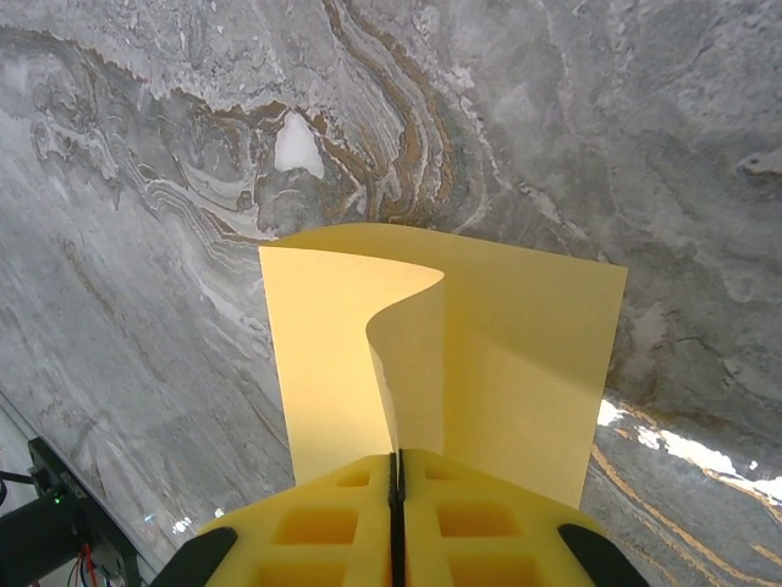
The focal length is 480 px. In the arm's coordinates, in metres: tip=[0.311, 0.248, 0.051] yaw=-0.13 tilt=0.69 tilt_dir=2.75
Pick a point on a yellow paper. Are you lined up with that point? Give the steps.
Yellow paper: pixel (460, 347)
Where the gripper would land if lowered vertically: (482, 405)
Error right in the image ≈ -0.007 m
Error up in the image ≈ 0.013 m
Image right, in the arm's axes = (cos(yaw), sin(yaw)) = (cos(-0.13), sin(-0.13)) = (0.992, -0.130)
Image up, in the arm's axes = (-sin(yaw), cos(yaw)) = (0.130, 0.992)
Move = error right * image right + error up * image up = -0.007 * (0.992, -0.130) + 0.013 * (0.130, 0.992) = (-0.005, 0.014) m
Goal = tip + move = (0.311, 0.248) + (-0.005, 0.014) = (0.306, 0.262) m
Distance to move = sqrt((-0.005)^2 + 0.014^2) = 0.015 m
Lined up (within 0.02 m)? 0.015 < 0.02, so yes
